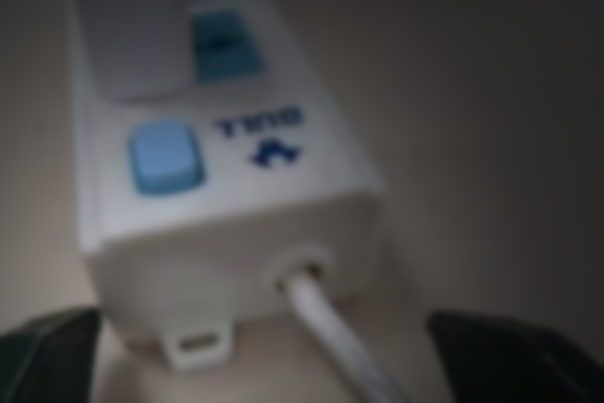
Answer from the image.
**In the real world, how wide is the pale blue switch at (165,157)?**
0.5 inches

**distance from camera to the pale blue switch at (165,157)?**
3.8 inches

